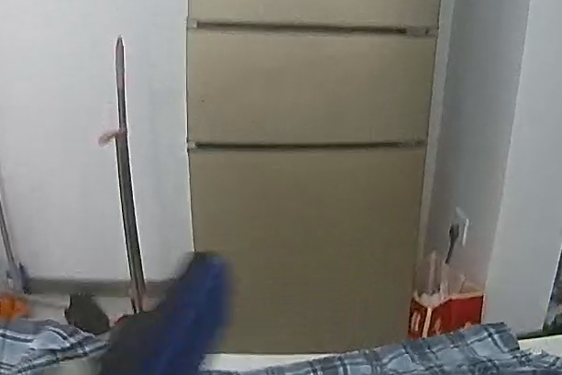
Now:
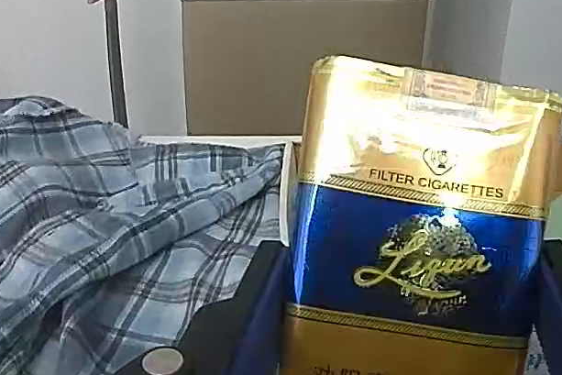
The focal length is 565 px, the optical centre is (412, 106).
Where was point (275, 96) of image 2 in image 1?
[280, 245]
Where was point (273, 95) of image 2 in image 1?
[279, 244]
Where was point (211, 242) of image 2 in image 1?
out of view
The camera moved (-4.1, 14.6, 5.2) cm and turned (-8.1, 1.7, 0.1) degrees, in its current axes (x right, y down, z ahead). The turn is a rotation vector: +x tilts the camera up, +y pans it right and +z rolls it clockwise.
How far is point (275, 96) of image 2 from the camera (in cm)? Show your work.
In image 1: (280, 245)
Lens distortion: small
Corrected for the turn = (280, 245) rotated by (8.1, -1.7, -0.1) degrees = (266, 164)
Disparity in y = 164 - 96 = 68 px
Pixels from centre = 164 - 106 = 58 px
Depth = (focal length * move down - pixels from centre * move ahead) / disparity = (565 * 14.6 - 58 * 5.2) / 68 = (8249 - 301.6) / 68 = 7947.4 / 68 = 116.9 cm
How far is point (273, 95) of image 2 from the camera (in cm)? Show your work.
In image 1: (279, 244)
Lens distortion: small
Corrected for the turn = (279, 244) rotated by (8.1, -1.7, -0.1) degrees = (265, 163)
Disparity in y = 163 - 95 = 68 px
Pixels from centre = 163 - 106 = 57 px
Depth = (focal length * move down - pixels from centre * move ahead) / disparity = (565 * 14.6 - 57 * 5.2) / 68 = (8249 - 296.4) / 68 = 7952.6 / 68 = 117.0 cm
